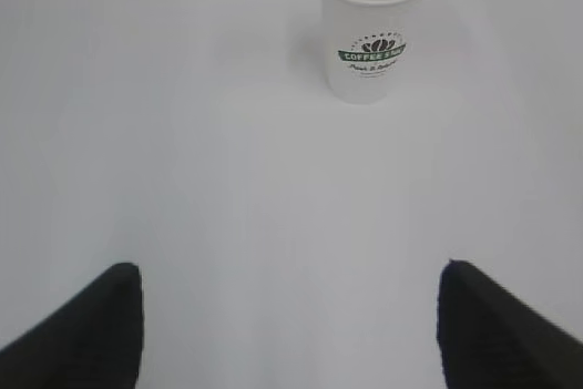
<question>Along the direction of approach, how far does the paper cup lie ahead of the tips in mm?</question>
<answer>Counting only the direction the gripper points, the paper cup is ahead of the jaw tips by 273 millimetres.</answer>
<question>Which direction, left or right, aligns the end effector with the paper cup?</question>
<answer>The lateral correction needed for the paper cup is to the right.</answer>
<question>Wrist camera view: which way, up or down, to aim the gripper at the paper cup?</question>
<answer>Seen from the hand camera, aiming at the paper cup calls for a shift up.</answer>
